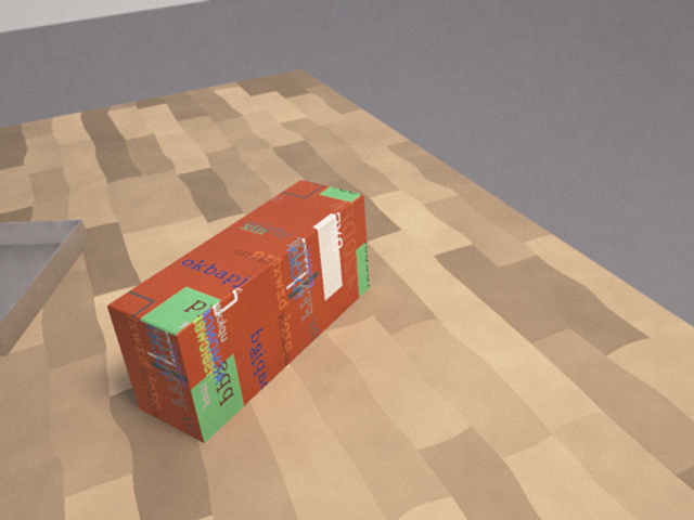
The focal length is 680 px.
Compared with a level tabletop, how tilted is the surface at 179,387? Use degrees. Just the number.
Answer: 90
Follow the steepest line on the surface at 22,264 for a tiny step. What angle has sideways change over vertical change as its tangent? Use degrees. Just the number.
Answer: 90
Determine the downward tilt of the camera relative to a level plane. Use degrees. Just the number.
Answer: 32
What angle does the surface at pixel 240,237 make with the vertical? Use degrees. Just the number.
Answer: 90
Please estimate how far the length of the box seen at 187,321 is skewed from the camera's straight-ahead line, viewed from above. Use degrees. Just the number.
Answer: 36
